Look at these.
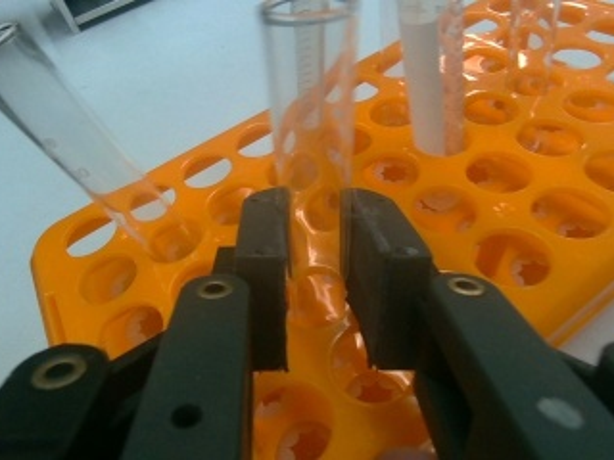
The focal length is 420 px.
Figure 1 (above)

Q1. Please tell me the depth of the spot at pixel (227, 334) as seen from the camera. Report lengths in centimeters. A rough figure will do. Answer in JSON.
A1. {"value_cm": 6}

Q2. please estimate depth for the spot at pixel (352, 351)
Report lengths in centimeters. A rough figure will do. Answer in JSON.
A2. {"value_cm": 9}

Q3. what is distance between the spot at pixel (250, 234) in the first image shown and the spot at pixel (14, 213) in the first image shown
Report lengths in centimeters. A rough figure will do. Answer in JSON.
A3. {"value_cm": 21}

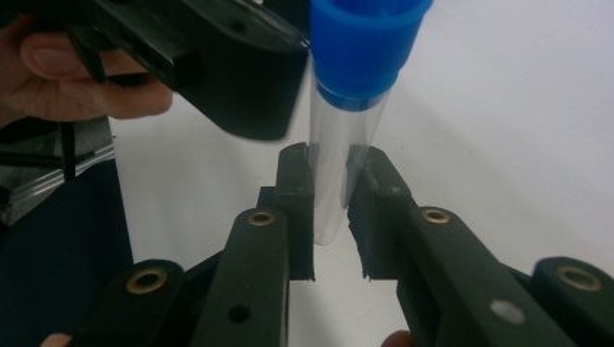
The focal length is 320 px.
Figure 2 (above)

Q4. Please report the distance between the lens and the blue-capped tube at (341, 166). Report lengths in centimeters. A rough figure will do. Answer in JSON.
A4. {"value_cm": 8}

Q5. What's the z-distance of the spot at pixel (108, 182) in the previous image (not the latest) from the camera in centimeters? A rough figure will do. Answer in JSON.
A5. {"value_cm": 11}

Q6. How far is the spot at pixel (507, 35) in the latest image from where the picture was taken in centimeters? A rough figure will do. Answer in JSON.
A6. {"value_cm": 29}

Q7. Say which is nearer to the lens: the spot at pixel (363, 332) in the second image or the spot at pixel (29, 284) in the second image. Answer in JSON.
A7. {"value": "spot at pixel (363, 332) in the second image"}

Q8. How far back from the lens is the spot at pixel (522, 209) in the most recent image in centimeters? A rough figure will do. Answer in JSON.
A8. {"value_cm": 20}

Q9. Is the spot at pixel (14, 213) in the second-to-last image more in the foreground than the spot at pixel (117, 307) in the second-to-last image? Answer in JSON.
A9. {"value": false}

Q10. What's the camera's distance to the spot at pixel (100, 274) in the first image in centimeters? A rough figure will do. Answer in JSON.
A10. {"value_cm": 13}

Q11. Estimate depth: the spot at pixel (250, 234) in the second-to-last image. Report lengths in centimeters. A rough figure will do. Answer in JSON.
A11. {"value_cm": 8}

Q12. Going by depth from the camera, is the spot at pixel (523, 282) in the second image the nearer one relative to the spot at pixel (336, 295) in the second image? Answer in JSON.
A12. {"value": true}

